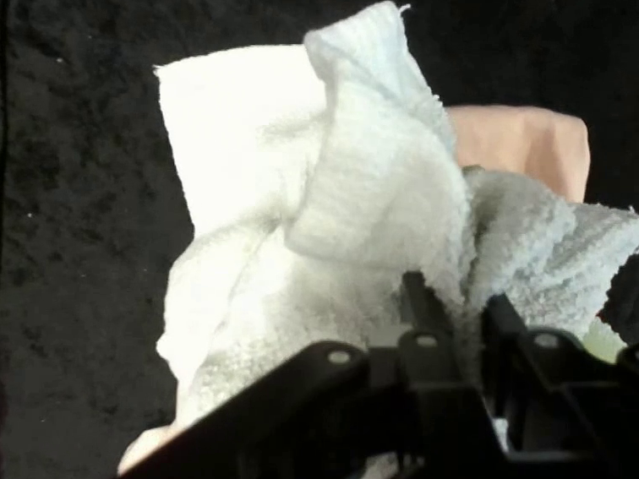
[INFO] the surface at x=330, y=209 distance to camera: 17.7 cm
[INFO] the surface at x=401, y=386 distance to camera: 11.0 cm
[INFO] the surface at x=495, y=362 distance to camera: 14.3 cm
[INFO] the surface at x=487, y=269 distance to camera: 15.4 cm
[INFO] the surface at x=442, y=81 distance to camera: 29.4 cm
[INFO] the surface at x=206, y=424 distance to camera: 10.1 cm
